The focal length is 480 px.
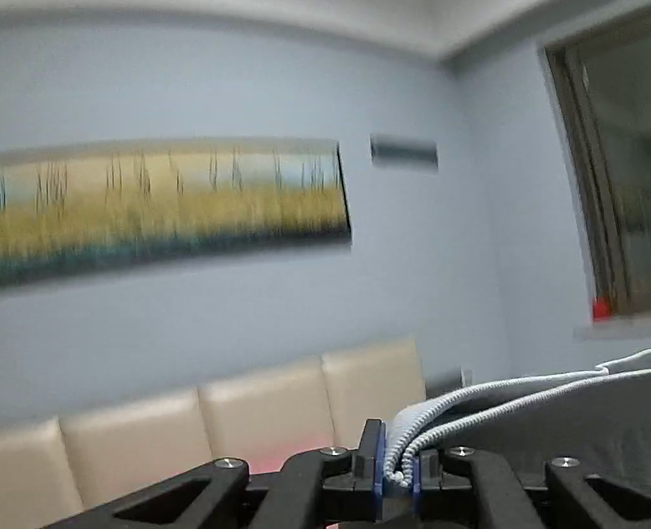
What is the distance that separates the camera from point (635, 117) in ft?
5.54

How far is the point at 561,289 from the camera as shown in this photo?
2.00m

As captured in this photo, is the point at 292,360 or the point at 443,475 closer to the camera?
the point at 443,475

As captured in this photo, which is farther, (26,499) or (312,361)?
(312,361)

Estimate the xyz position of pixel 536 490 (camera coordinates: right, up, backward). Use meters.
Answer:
(0.040, -0.044, -0.079)

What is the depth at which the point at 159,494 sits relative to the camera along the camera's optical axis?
0.08 metres

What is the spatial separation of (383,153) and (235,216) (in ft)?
2.48

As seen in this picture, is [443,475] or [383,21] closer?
[443,475]

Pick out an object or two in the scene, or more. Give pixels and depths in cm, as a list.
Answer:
- beige padded headboard (204, 420): 145.3 cm
- long painting (140, 214): 149.9 cm

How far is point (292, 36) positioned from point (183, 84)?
561 millimetres

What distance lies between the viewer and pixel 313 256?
180.2cm

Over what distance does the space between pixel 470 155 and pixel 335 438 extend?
5.077 ft

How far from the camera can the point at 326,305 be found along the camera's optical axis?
5.886 ft

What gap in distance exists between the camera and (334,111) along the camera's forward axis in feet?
6.43

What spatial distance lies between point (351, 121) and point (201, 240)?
2.754 ft

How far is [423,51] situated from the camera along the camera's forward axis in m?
2.24

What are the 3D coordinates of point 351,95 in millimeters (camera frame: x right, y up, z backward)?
(93, 745, -2025)

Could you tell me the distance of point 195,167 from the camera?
63.79 inches
